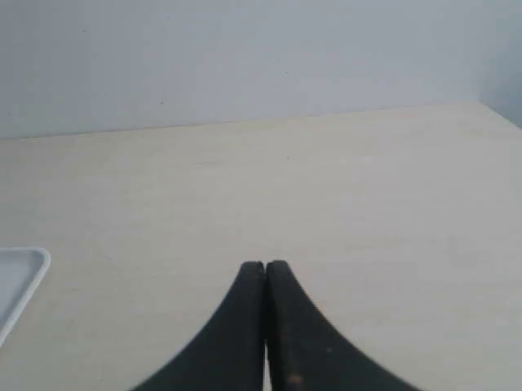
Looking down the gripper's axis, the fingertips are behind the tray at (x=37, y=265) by 249 millimeters.
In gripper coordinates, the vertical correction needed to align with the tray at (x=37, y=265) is 149 millimeters down.
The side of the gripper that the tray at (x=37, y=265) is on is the left.
